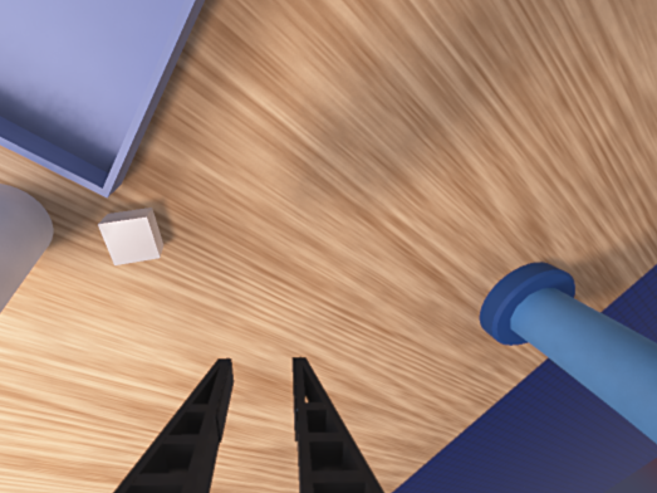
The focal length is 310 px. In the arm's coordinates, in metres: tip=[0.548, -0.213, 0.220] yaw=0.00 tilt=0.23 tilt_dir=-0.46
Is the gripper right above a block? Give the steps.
Block: at (132, 235)
Going straight down, the gripper lands at: (237, 246)
Gap right in the image ~ -0.063 m
Gap up in the image ~ 0.022 m
Image right, in the arm's axes = (cos(yaw), sin(yaw)) = (cos(0.00), sin(0.00)) = (1.000, 0.000)
Image up, in the arm's axes = (-sin(yaw), cos(yaw)) = (0.000, 1.000)
Move = gap right * image right + gap up * image up = -0.063 * (1.000, 0.000) + 0.022 * (0.000, 1.000) = (-0.063, 0.022) m
Goal = tip + move = (0.548, -0.213) + (-0.063, 0.022) = (0.485, -0.191) m
Length of the move = sqrt((-0.063)**2 + 0.022**2) = 0.067 m
Lined up (within 0.02 m)? 0.067 >= 0.02, so no
